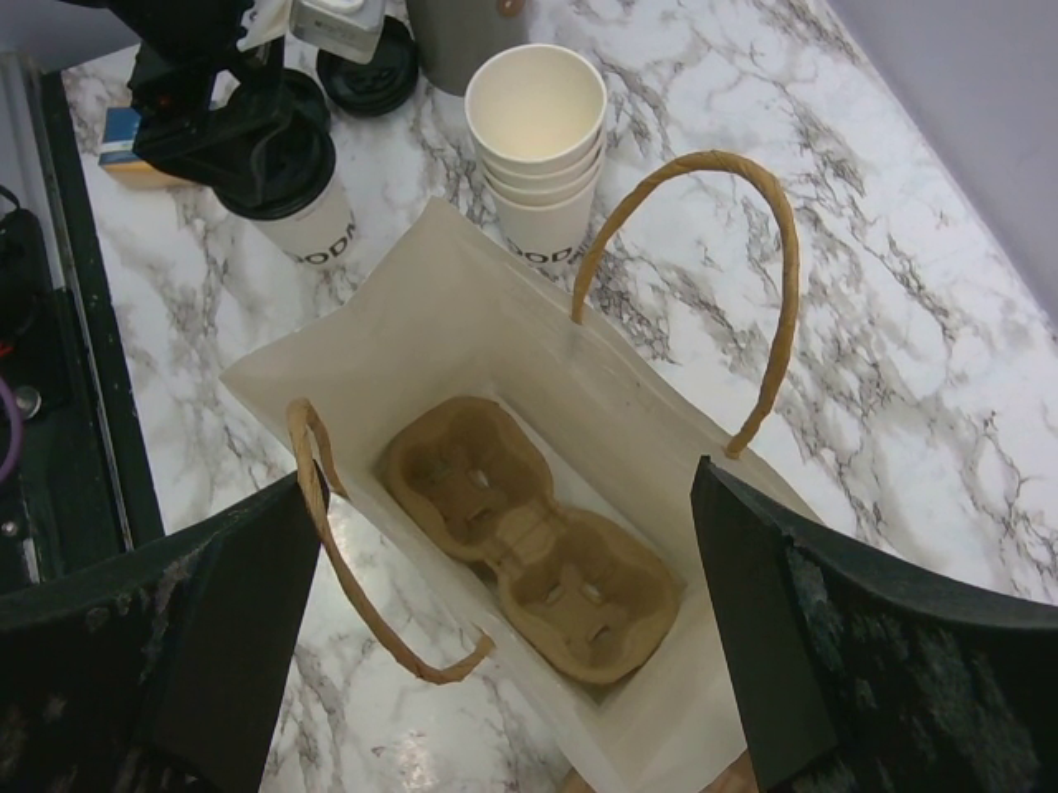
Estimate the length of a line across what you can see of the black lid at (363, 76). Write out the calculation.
Physical size ≈ 9.0 cm
Opposite edges: (327, 95), (415, 49)
Size in pixels = √((415 - 327)² + (95 - 49)²) = 99 px
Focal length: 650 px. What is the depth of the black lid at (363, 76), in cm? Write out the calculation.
Depth = focal length · physical size / size in pixels = 650 · 9.0 / 99 = 59.1 cm
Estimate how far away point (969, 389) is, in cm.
49.9
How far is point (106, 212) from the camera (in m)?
0.586
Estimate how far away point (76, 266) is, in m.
0.575
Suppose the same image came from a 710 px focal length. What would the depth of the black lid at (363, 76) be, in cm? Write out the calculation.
Depth = focal length · physical size / size in pixels = 710 · 9.0 / 99 = 64.5 cm
